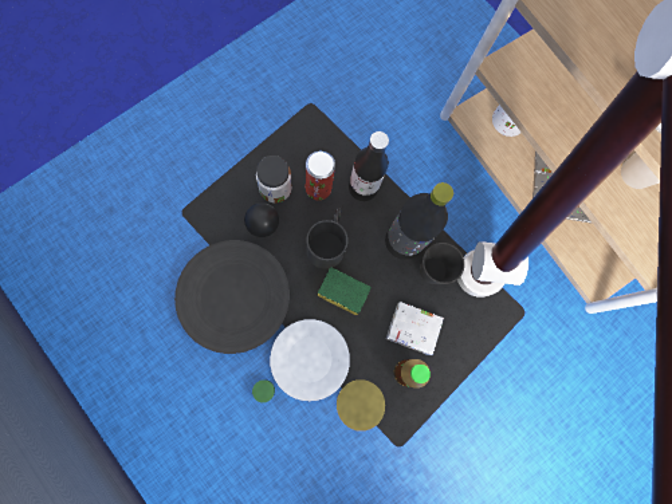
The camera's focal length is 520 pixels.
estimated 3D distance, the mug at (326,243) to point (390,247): 0.127 metres
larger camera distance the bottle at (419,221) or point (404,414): Point (404,414)
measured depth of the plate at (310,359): 0.984 metres
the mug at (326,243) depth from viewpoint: 1.034 metres
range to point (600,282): 1.039 metres
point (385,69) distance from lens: 1.130 metres
